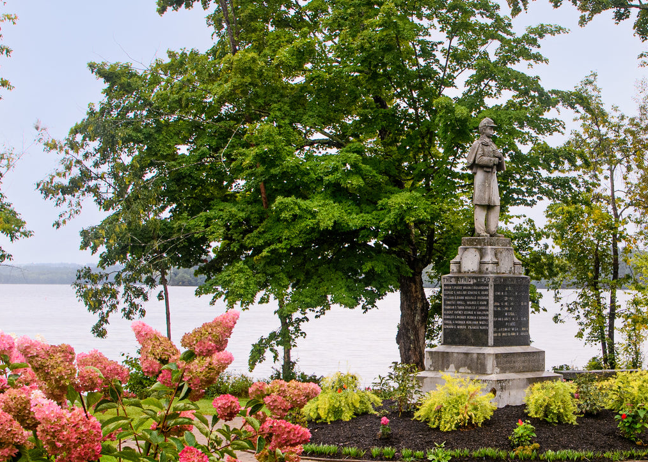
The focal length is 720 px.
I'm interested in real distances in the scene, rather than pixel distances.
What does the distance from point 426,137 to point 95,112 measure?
28.0ft

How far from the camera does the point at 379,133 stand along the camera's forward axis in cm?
1922

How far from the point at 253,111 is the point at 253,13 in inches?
120

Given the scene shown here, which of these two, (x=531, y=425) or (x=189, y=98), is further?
(x=189, y=98)

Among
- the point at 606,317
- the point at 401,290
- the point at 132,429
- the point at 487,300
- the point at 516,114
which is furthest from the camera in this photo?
the point at 606,317

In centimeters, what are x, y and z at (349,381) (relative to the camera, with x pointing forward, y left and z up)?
(1173, -42, -244)

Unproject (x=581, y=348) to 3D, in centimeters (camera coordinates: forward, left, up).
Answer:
(4062, -1455, -666)

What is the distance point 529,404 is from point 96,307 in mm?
11831

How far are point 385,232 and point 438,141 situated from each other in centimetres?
288

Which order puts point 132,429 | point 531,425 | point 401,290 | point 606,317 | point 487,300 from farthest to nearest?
point 606,317, point 401,290, point 487,300, point 531,425, point 132,429

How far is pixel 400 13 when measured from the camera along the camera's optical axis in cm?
1683

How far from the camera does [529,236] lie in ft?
62.6

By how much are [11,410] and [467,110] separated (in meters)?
14.2

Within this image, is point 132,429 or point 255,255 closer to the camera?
point 132,429

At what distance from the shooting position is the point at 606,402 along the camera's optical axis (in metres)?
10.9

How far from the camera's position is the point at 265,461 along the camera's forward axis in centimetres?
268

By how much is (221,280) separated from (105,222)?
3.42 metres

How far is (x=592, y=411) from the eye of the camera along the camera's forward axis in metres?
10.7

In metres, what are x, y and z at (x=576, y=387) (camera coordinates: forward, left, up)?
(11.05, -3.88, -2.41)

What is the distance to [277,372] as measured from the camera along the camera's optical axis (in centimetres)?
1982

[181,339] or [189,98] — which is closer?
[181,339]

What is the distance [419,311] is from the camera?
19962 millimetres

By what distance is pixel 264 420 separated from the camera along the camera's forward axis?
8.78 ft
